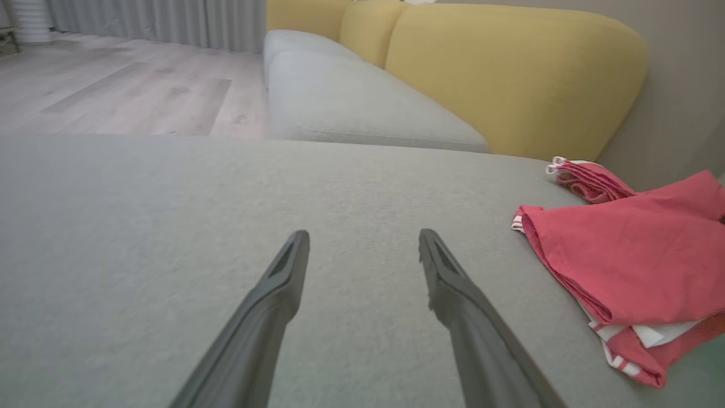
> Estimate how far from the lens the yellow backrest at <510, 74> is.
74.0 cm.
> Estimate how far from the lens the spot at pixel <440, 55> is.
104.5 cm.
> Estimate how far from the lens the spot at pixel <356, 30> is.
200.3 cm.
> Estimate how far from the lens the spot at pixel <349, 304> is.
19.3 cm.
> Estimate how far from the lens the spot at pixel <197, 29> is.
286.7 cm.
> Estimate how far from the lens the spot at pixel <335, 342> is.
17.1 cm.
